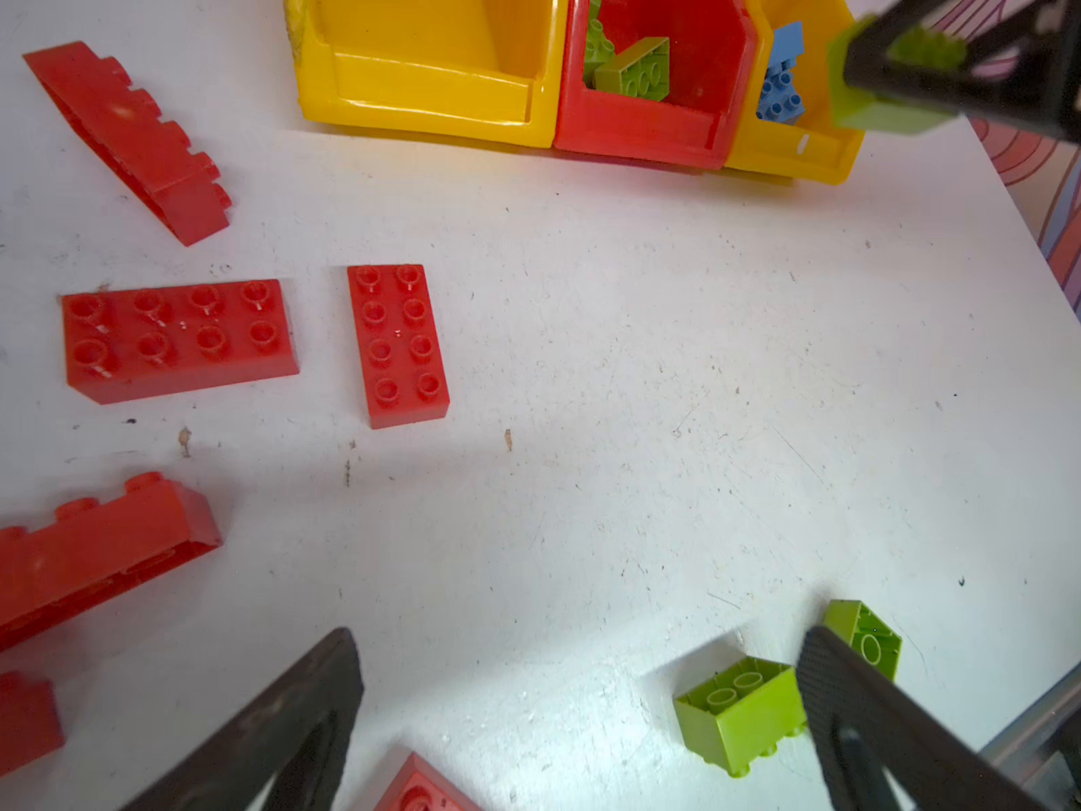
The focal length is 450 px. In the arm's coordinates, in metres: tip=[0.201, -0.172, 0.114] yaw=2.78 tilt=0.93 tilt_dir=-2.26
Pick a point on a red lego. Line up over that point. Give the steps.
Red lego: at (113, 116)
Going straight down, the gripper lands at: (473, 632)
Error right in the picture ≈ -0.151 m
Error up in the picture ≈ 0.165 m
Picture right, in the arm's axes = (cos(yaw), sin(yaw)) = (cos(2.78), sin(2.78)) = (-0.935, 0.354)
Picture up, in the arm's axes = (-sin(yaw), cos(yaw)) = (-0.354, -0.935)
Move = error right · picture right + error up · picture up = -0.151 · (-0.935, 0.354) + 0.165 · (-0.354, -0.935) = (0.083, -0.208) m
New position = tip + move = (0.201, -0.172) + (0.083, -0.208) = (0.284, -0.380) m
Distance to move = √(0.083² + (-0.208)²) = 0.224 m
Lined up already (within 0.02 m)? 0.224 ≥ 0.02, so no
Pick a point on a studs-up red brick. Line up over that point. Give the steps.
Studs-up red brick: at (401, 359)
Going straight down, the gripper lands at: (473, 632)
Error right in the picture ≈ -0.042 m
Error up in the picture ≈ 0.100 m
Picture right, in the arm's axes = (cos(yaw), sin(yaw)) = (cos(2.78), sin(2.78)) = (-0.935, 0.354)
Picture up, in the arm's axes = (-sin(yaw), cos(yaw)) = (-0.354, -0.935)
Move = error right · picture right + error up · picture up = -0.042 · (-0.935, 0.354) + 0.100 · (-0.354, -0.935) = (0.004, -0.108) m
New position = tip + move = (0.201, -0.172) + (0.004, -0.108) = (0.205, -0.280) m
Distance to move = √(0.004² + (-0.108)²) = 0.108 m
Lined up already (within 0.02 m)? 0.108 ≥ 0.02, so no
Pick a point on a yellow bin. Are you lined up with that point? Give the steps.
Yellow bin: at (423, 65)
Going straight down, the gripper lands at: (473, 632)
Error right in the picture ≈ -0.051 m
Error up in the picture ≈ 0.225 m
Picture right, in the arm's axes = (cos(yaw), sin(yaw)) = (cos(2.78), sin(2.78)) = (-0.935, 0.354)
Picture up, in the arm's axes = (-sin(yaw), cos(yaw)) = (-0.354, -0.935)
Move = error right · picture right + error up · picture up = -0.051 · (-0.935, 0.354) + 0.225 · (-0.354, -0.935) = (-0.032, -0.228) m
New position = tip + move = (0.201, -0.172) + (-0.032, -0.228) = (0.169, -0.400) m
Distance to move = √((-0.032)² + (-0.228)²) = 0.230 m
Lined up (within 0.02 m)? 0.230 ≥ 0.02, so no
